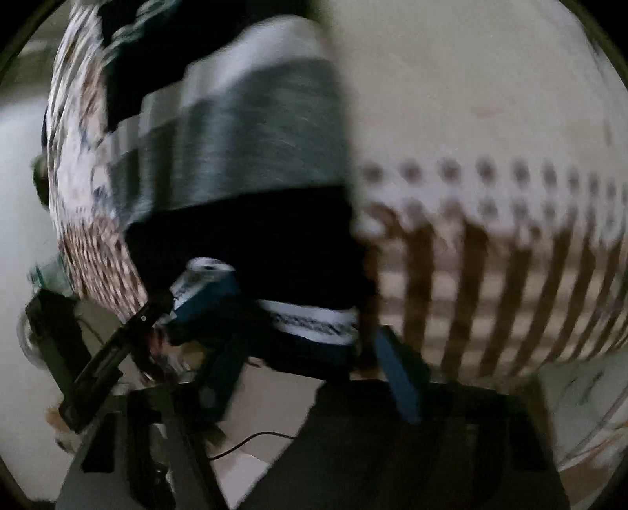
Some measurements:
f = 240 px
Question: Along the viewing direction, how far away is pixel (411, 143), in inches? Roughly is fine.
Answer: 5

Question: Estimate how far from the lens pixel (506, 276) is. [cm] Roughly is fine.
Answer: 13

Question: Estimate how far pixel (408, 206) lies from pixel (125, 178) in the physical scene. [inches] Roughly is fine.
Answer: 13

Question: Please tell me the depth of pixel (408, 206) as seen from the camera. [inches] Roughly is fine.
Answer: 5

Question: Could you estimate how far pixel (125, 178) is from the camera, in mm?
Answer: 228

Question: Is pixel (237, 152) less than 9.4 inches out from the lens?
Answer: yes

